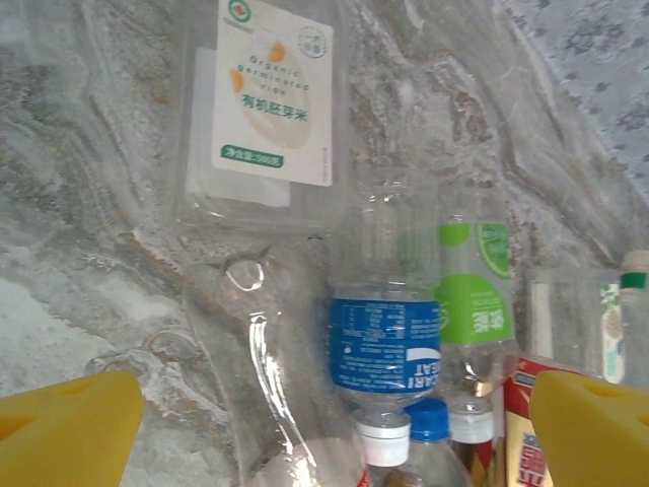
Query: Suppose the green-labelled bottle at x=475, y=294 slid a tiny bit left within the picture. Would its on-screen distance from the white label at x=272, y=95 grow?
Result: no
Query: After mirroring the image left-to-right, would the white label at x=272, y=95 sit to the right or left of the green-labelled bottle at x=475, y=294?
Result: right
